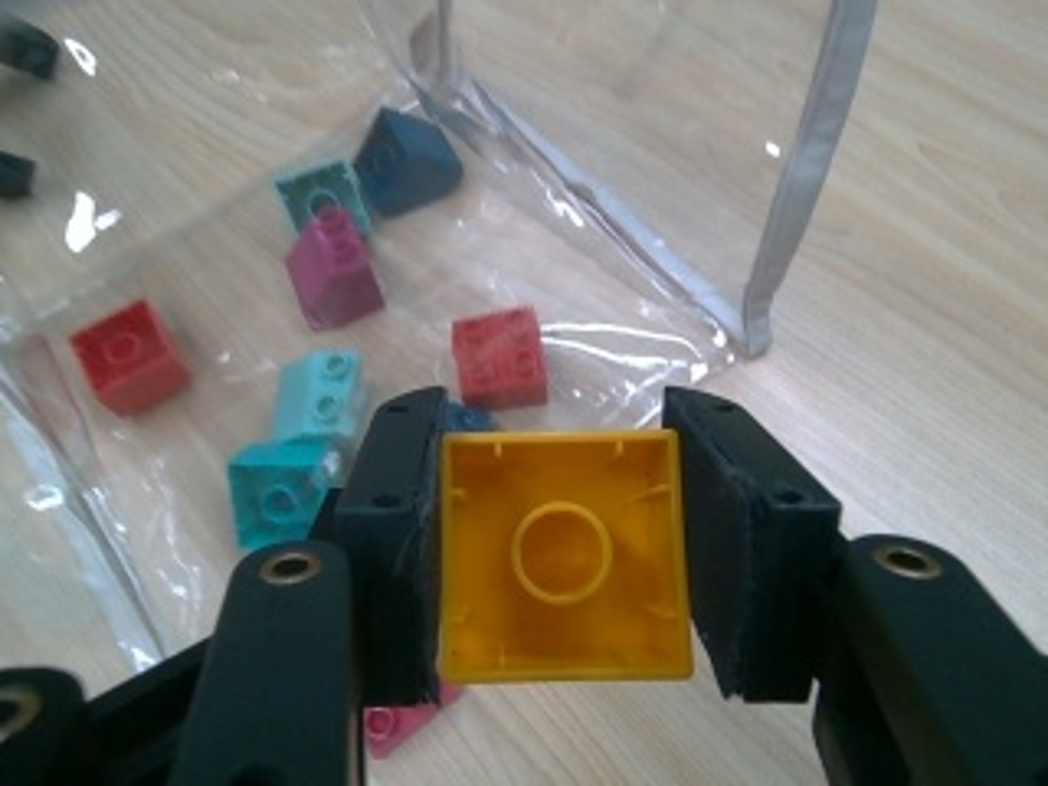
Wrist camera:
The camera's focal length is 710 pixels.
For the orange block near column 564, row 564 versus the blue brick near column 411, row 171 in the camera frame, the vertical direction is down.
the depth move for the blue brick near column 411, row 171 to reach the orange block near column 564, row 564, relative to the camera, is closer
